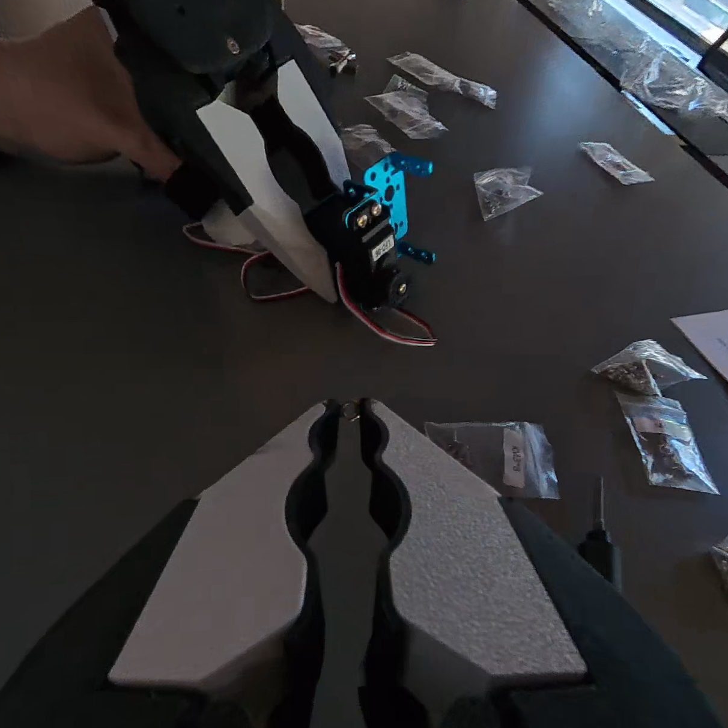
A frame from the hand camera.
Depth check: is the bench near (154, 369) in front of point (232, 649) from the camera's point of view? No
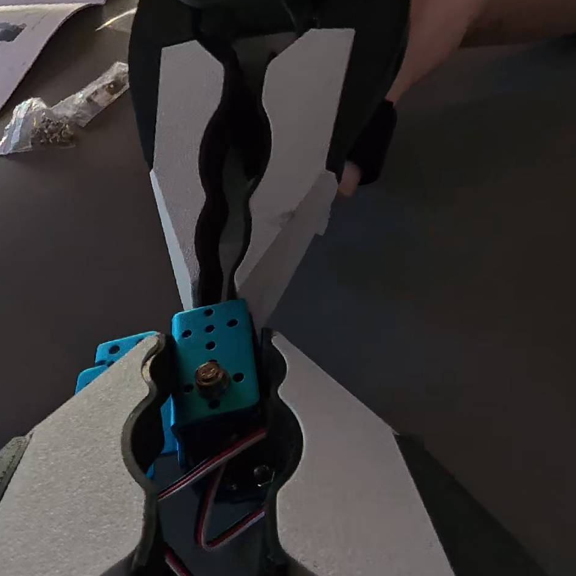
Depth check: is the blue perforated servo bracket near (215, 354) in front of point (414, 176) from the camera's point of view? Yes
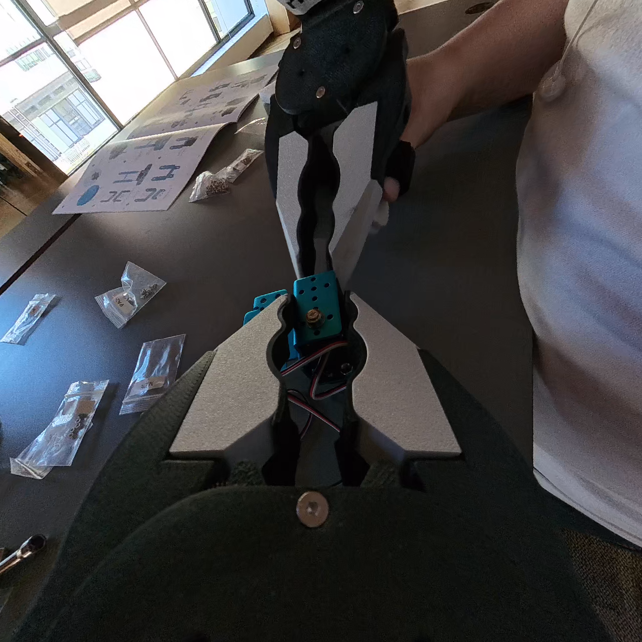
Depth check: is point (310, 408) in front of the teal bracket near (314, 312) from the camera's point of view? No
